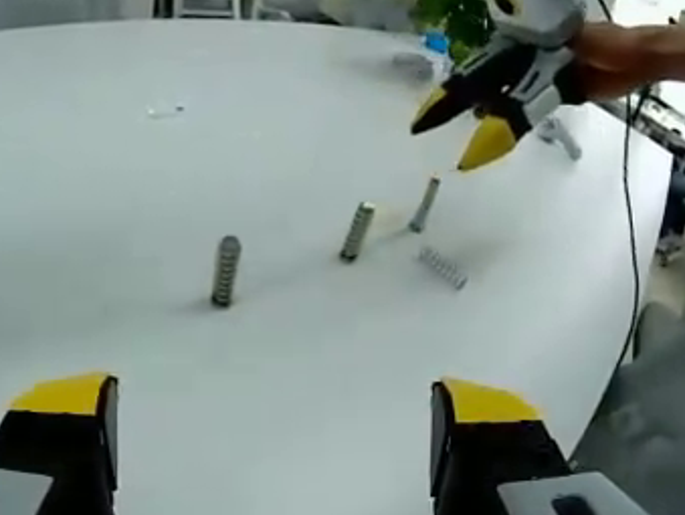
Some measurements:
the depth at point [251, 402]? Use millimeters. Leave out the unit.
248
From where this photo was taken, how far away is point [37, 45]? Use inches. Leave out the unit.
24.3
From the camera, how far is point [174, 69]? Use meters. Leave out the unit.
0.644
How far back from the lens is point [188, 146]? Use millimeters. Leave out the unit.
456
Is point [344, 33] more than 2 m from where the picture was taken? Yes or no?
No.
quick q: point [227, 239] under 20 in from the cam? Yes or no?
Yes.
